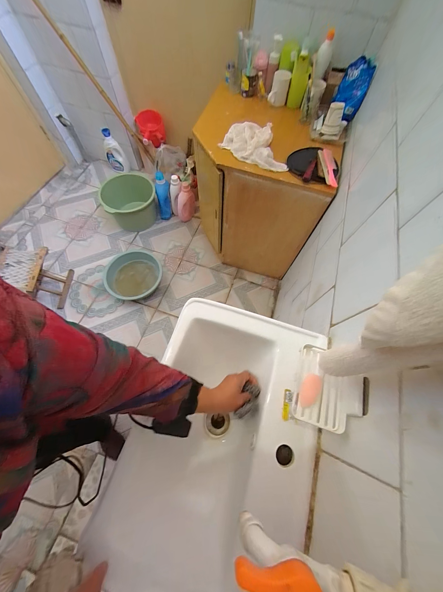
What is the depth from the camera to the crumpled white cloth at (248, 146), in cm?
86.1
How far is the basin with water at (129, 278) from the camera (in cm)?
137.6
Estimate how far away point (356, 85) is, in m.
0.853
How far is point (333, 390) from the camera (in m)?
0.324
